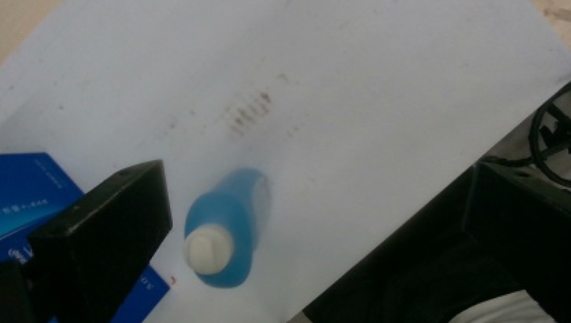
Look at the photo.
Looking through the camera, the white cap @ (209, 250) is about 0.197 metres away.
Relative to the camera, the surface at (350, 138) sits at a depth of 0.379 metres.
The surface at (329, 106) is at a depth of 0.376 metres.
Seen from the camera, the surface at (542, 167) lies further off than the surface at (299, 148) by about 0.456 metres.
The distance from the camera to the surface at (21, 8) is 0.378 metres.
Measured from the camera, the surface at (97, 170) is 0.392 metres away.
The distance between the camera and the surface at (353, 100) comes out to 0.374 metres.
